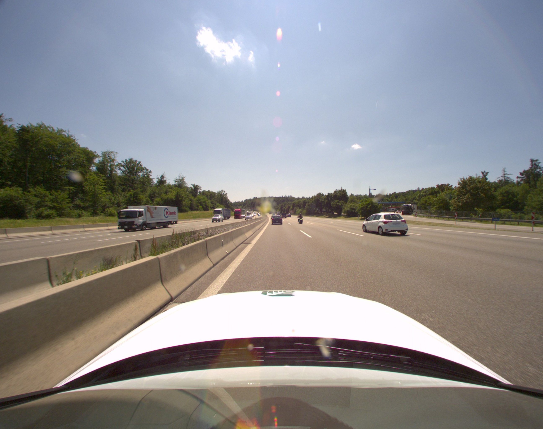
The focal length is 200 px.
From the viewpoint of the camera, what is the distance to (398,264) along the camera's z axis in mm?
5928

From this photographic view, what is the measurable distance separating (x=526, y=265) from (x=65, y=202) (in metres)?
67.5

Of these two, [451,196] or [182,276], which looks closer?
[182,276]

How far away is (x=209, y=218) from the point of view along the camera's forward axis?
247 feet

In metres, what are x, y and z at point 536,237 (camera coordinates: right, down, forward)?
(13.54, 1.26, 10.54)

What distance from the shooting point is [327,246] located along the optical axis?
31.2ft

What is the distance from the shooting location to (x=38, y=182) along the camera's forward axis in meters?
57.4

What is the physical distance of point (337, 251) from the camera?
8197 millimetres

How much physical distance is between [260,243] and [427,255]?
7.36 meters

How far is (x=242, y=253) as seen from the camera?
8.28m

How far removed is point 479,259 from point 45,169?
90904 millimetres

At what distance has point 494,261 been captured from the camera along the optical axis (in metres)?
6.05

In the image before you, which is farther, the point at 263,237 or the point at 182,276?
the point at 263,237

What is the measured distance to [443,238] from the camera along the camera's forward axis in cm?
1108

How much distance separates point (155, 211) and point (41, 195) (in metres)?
41.5

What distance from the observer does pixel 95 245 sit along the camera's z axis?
11853 millimetres

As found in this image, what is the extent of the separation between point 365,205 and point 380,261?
5073 centimetres

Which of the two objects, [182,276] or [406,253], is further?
[406,253]

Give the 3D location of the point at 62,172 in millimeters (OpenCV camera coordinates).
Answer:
(-64738, -12102, 61694)

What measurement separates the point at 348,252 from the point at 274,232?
34.6 ft

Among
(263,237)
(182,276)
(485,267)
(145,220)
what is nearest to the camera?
(182,276)

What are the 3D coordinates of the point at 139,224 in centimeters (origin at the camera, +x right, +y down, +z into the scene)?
(-1602, 131, 2403)

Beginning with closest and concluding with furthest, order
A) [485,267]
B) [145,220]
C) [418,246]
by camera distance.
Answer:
[485,267] → [418,246] → [145,220]
